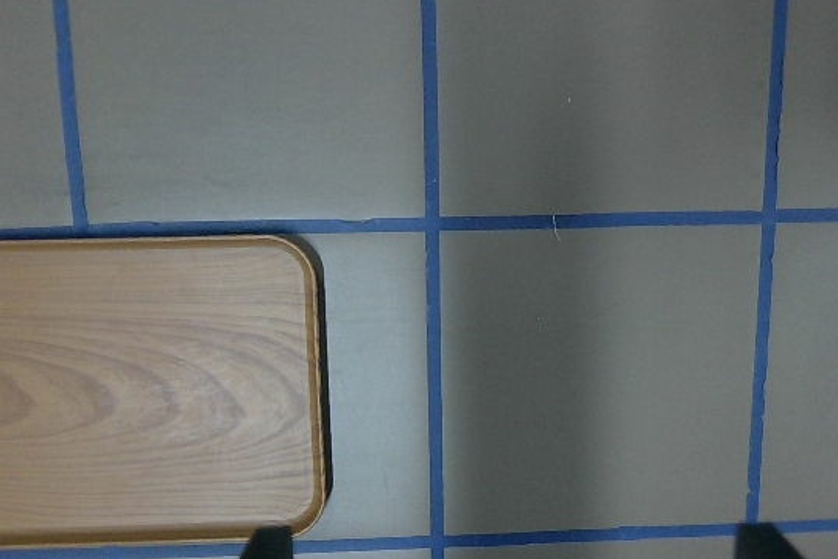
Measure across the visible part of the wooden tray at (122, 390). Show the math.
True size ≈ 22.4 cm
Edge pixels: (134, 240), (141, 540)
Apparent size = √((141 − 134)² + (540 − 240)²) = 300 px
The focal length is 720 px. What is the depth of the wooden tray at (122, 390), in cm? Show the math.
Depth = focal length × true size / apparent size = 720 × 22.4 / 300 = 53.8 cm
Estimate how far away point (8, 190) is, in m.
0.494
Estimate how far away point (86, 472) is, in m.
0.524
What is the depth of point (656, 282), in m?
0.525
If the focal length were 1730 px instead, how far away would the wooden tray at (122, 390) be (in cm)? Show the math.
Depth = focal length × true size / apparent size = 1730 × 22.4 / 300 = 129.2 cm
